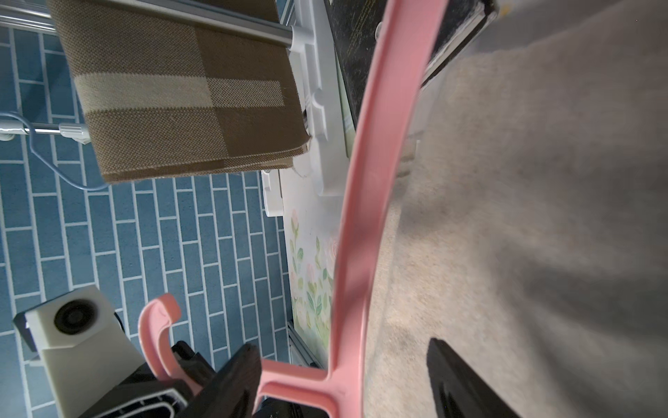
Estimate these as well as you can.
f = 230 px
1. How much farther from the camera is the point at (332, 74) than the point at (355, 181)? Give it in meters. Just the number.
0.237
